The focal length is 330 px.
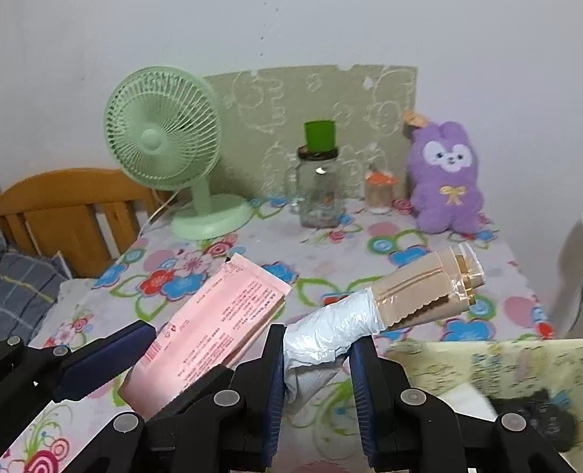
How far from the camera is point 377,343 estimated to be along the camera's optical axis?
353mm

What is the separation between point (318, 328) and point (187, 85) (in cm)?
45.4

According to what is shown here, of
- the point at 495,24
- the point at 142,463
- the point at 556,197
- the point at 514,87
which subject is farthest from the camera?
the point at 556,197

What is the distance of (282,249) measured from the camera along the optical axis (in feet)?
1.80

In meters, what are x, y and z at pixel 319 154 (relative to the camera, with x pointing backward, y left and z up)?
(-0.534, -0.045, 0.137)

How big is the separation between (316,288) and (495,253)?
12.18 inches

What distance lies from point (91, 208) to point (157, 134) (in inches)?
21.47

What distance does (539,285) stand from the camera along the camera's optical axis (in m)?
0.71

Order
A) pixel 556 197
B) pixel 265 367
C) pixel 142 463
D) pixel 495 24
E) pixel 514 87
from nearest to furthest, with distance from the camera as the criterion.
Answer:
pixel 142 463 → pixel 265 367 → pixel 495 24 → pixel 514 87 → pixel 556 197

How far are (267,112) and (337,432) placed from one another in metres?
0.59

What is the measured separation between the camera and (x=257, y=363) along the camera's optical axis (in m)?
0.09

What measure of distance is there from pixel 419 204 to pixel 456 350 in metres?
0.38

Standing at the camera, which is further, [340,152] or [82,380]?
[340,152]

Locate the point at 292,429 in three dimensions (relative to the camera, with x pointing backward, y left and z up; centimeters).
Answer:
(-27.2, 0.2, -18.1)

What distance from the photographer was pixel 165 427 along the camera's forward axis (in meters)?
0.07

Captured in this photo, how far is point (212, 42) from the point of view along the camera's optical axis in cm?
59.1

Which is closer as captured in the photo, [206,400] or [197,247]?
[206,400]

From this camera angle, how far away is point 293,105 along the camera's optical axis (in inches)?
24.99

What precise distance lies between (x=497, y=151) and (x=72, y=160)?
1.09 metres

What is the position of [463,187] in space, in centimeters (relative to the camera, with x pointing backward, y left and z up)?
(-51.8, -29.8, 8.9)

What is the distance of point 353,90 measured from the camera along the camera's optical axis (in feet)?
1.96

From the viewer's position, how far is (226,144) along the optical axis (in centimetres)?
70.1

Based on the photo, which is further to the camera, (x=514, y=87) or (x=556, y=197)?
(x=556, y=197)
